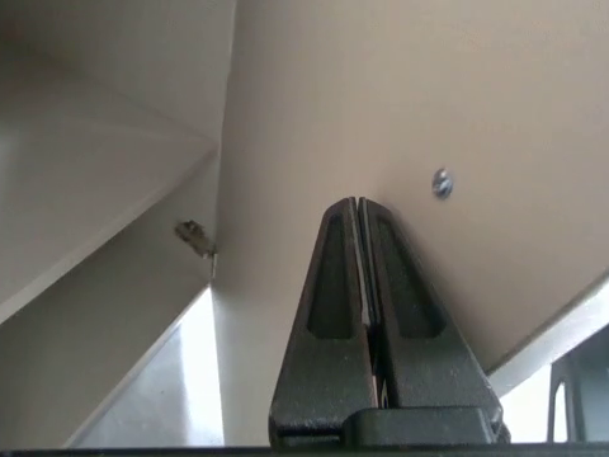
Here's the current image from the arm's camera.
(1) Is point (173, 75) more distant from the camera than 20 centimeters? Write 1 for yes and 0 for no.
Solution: 1
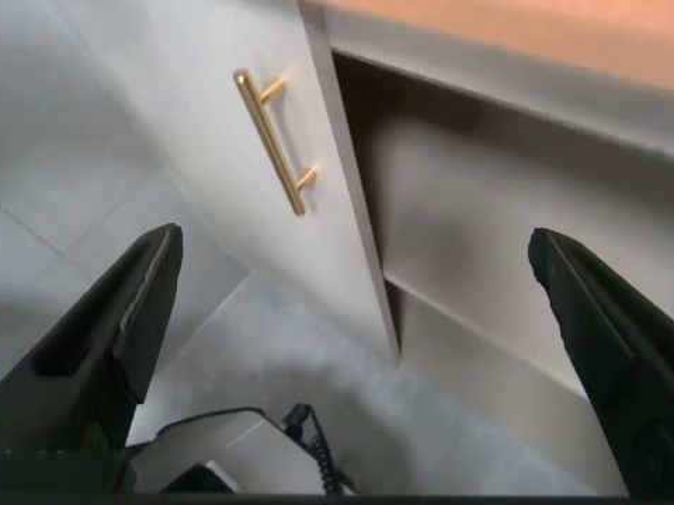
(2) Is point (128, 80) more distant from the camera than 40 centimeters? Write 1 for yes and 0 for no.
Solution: 1
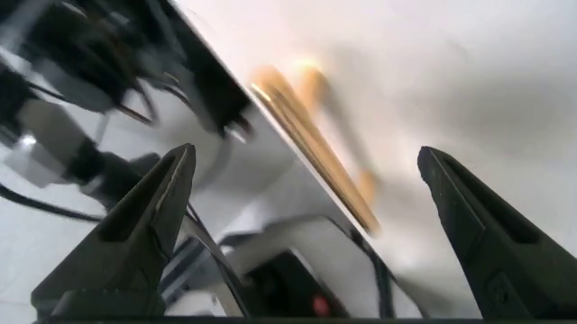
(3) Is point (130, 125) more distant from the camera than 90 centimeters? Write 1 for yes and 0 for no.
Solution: 0
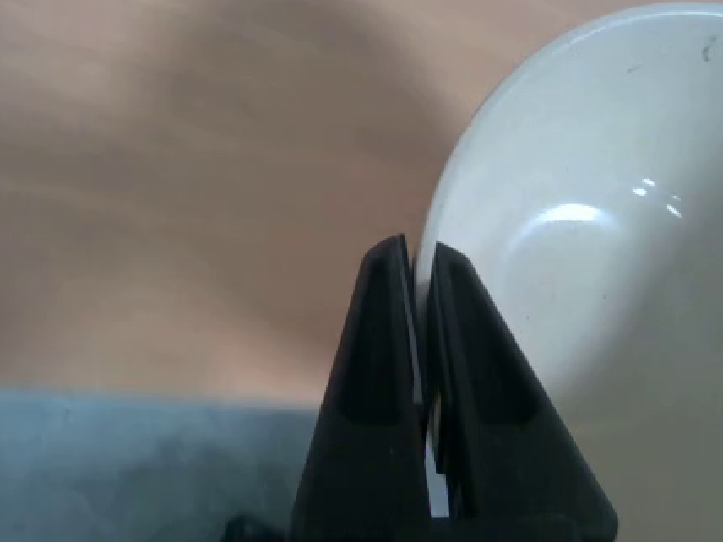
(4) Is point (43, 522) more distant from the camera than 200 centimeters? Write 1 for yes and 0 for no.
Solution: 0
